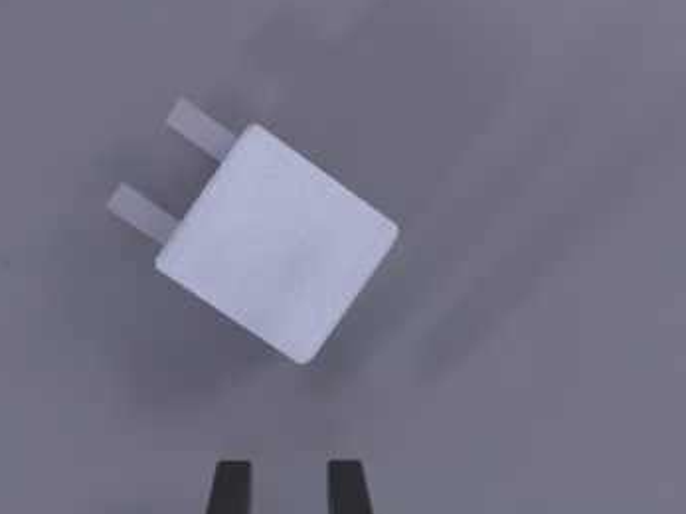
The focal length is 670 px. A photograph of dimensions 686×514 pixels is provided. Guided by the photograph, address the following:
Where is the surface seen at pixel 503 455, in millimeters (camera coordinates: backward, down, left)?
(-173, 51, -41)

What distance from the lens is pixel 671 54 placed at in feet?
0.567

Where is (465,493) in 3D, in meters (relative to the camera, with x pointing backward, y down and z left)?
(-0.173, 0.061, -0.032)

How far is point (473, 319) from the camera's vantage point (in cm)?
17.0

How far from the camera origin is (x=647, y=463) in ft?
0.590

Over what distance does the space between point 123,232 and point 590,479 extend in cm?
13.5

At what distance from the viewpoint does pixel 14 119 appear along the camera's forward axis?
0.150 m

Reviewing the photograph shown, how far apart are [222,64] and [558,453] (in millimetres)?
129

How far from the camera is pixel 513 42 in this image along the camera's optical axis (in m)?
0.166

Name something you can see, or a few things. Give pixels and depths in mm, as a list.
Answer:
- plug (263, 236): 136 mm

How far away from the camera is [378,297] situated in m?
0.166

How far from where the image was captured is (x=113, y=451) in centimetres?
15.8

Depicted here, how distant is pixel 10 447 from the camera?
6.08 inches
